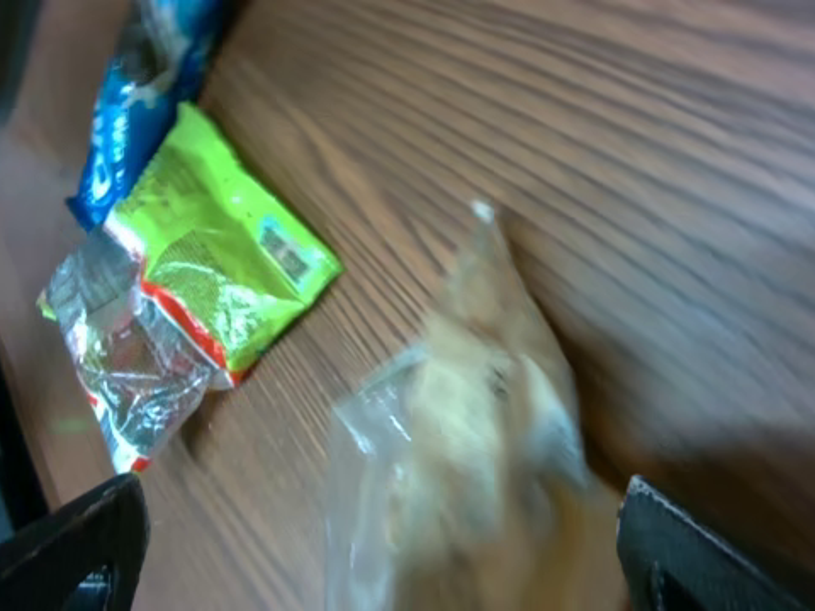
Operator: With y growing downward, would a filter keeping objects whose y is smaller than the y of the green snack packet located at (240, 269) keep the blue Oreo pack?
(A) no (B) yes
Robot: B
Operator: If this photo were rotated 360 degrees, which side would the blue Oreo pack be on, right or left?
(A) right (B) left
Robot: B
